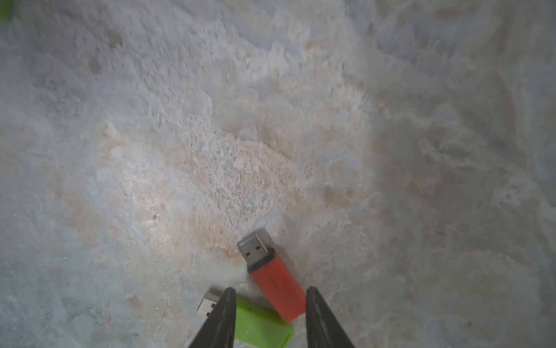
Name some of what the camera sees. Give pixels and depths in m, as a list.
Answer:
- mottled stone table [210, 120]: 0.093 m
- usb drive [275, 283]: 0.105 m
- green drive [261, 327]: 0.111 m

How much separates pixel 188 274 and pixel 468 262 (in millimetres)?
171

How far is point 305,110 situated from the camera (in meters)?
0.095

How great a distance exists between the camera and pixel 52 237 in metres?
0.100

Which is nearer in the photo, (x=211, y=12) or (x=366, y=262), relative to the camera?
(x=211, y=12)

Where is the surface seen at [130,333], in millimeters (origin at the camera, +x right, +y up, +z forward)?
(-83, -83, 116)

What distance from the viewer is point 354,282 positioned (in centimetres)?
12.0

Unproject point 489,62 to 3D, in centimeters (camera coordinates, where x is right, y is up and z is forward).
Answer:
(10.7, 5.5, 9.5)

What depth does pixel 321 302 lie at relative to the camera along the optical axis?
79 mm

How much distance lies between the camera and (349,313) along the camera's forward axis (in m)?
0.125

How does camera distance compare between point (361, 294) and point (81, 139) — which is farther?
point (361, 294)

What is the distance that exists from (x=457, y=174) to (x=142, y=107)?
0.166 m

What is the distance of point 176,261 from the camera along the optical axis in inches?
4.24

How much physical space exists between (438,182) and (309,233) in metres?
0.076

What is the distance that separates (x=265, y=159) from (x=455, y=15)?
0.106m

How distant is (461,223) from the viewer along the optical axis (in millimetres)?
115

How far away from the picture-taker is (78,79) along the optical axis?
0.281ft
